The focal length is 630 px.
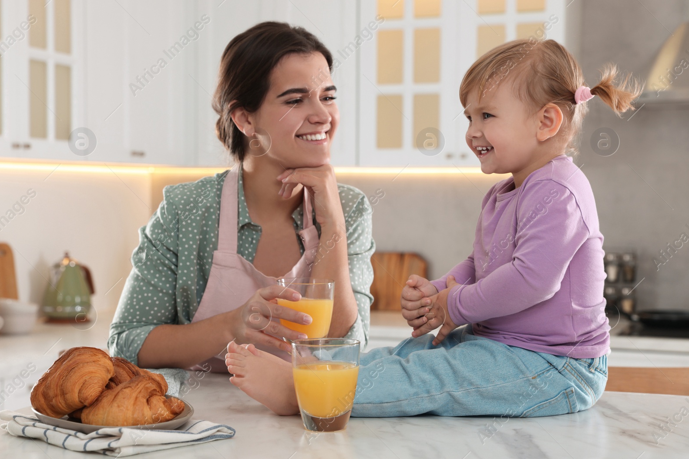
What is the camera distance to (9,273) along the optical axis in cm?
242

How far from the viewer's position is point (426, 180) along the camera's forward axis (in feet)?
10.1

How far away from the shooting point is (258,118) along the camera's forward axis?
1.44 m

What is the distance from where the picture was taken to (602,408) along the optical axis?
0.91 meters

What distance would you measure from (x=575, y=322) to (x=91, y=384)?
2.14 ft

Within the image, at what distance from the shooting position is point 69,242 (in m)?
2.76

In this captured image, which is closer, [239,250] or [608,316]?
[239,250]

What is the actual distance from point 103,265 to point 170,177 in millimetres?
631

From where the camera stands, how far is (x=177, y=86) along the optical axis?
2.87 m

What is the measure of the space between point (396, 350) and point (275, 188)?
1.94ft

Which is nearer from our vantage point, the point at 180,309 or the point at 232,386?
the point at 232,386

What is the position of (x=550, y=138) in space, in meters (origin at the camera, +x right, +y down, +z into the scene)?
(0.33, -0.15, 1.02)

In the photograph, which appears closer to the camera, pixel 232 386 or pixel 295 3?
pixel 232 386

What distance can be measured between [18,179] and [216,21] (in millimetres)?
1095

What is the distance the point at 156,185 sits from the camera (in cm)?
340

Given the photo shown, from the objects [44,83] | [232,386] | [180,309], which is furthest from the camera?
[44,83]

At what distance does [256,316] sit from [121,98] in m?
1.80

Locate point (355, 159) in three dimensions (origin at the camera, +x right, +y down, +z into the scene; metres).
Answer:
(0.05, -0.31, 2.83)

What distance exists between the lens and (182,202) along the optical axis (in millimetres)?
1377

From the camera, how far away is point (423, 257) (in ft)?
10.2

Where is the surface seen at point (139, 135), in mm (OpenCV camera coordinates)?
(-868, -397, 2675)

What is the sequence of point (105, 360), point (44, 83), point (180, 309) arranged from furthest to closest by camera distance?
point (44, 83)
point (180, 309)
point (105, 360)

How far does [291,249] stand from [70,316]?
1479mm
